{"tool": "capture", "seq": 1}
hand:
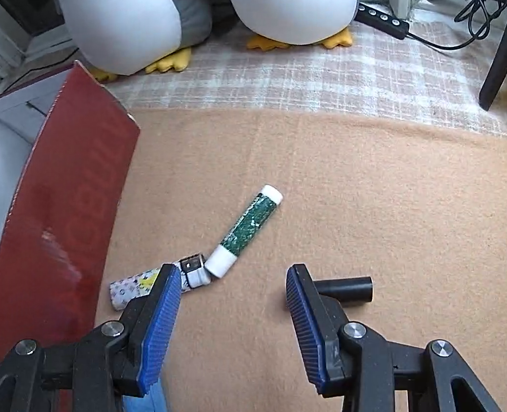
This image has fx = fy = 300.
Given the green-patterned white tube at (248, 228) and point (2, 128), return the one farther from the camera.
point (2, 128)
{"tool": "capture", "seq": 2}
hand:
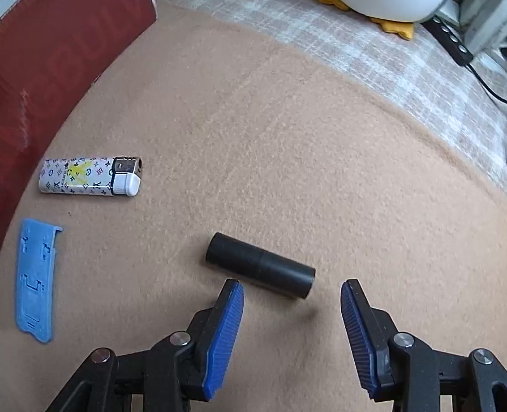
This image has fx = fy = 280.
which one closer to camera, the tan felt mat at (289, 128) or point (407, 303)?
point (407, 303)
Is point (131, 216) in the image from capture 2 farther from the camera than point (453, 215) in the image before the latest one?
no
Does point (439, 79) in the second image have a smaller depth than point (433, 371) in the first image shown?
no
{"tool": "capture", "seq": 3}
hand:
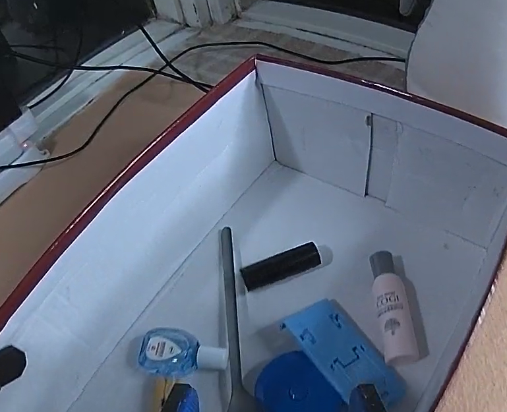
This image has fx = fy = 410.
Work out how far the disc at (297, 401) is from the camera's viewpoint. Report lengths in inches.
7.9 inches
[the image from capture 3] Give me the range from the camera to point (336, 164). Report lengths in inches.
11.9 inches
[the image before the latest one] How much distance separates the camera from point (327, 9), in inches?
7.8 inches
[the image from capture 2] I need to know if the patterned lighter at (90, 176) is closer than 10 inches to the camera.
yes
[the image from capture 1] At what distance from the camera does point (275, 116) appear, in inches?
9.6 inches
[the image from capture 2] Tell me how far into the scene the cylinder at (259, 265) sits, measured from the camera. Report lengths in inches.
5.0 inches
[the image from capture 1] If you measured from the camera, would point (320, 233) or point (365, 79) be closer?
point (320, 233)
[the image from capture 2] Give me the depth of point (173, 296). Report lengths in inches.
5.4 inches
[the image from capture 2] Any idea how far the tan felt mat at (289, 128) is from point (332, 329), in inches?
4.6 inches
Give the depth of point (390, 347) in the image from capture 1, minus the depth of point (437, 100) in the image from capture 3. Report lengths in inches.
-9.0 inches
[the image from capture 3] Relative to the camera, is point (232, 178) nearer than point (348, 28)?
yes
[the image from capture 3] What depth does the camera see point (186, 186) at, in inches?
10.4 inches
